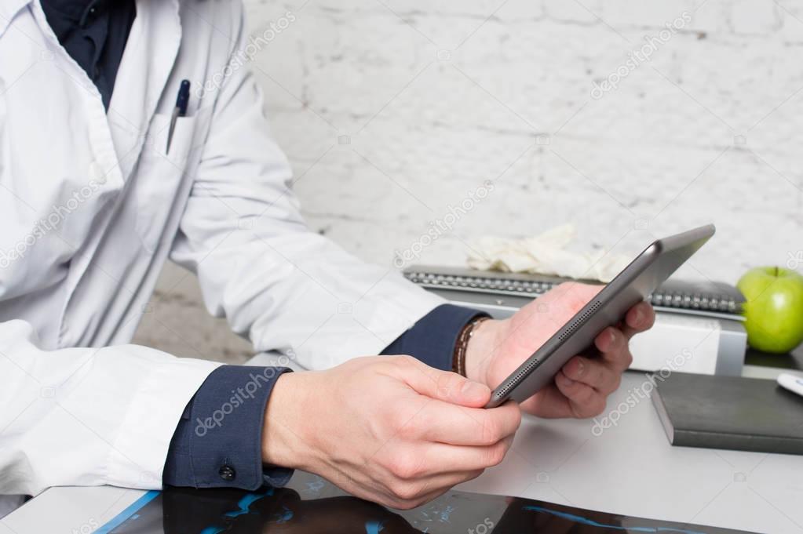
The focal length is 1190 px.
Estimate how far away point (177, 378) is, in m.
0.737
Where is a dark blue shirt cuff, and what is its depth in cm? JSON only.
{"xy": [224, 433], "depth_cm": 72.0}
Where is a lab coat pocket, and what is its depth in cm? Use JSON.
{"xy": [167, 175], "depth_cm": 99.7}
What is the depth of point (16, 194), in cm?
84.7
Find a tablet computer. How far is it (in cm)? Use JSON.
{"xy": [600, 313], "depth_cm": 69.3}
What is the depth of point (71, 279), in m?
0.922
